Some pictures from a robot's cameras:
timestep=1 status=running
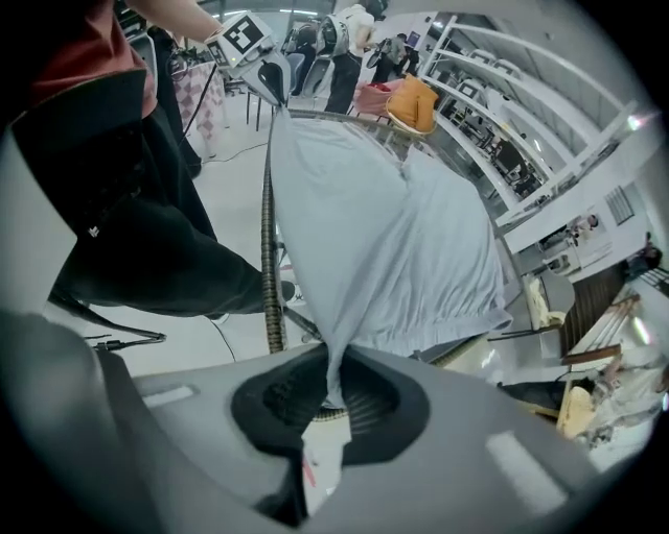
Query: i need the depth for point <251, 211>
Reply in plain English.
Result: Point <251, 211> lies at roughly 97.0cm from the camera.
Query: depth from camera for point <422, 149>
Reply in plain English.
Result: From where the picture was taken, point <422, 149> is about 44.0cm away.
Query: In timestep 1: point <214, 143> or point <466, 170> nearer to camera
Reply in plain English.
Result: Weighing point <214, 143> against point <466, 170> for camera distance, the nearer is point <214, 143>.
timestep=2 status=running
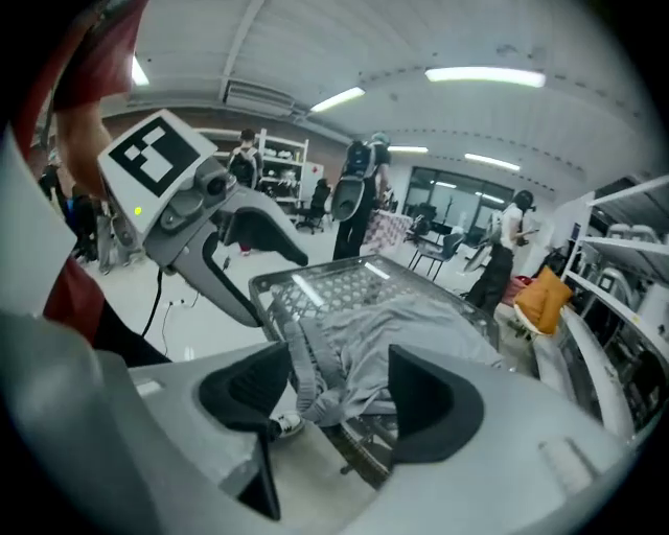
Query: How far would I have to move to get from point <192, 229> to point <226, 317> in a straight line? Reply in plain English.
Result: Point <192, 229> and point <226, 317> sit about 142.7cm from each other.
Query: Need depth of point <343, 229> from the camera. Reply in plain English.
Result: Point <343, 229> has a depth from the camera of 184.4cm.
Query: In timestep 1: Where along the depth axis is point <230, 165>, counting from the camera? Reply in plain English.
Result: The distance from the camera to point <230, 165> is 110.8cm.
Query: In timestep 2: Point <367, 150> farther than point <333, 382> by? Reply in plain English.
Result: The depth gap between point <333, 382> and the farther point <367, 150> is 108.3cm.
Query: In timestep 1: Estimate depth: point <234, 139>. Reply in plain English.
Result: Measured from the camera, point <234, 139> is 122.0cm away.
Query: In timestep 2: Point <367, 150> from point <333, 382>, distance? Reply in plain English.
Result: distance from point <367, 150> to point <333, 382> is roughly 172.8cm
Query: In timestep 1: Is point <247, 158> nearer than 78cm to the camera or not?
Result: no
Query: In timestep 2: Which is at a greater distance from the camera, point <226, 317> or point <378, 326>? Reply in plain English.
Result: Ranking point <226, 317> and point <378, 326> by depth, the farther comes out as point <226, 317>.
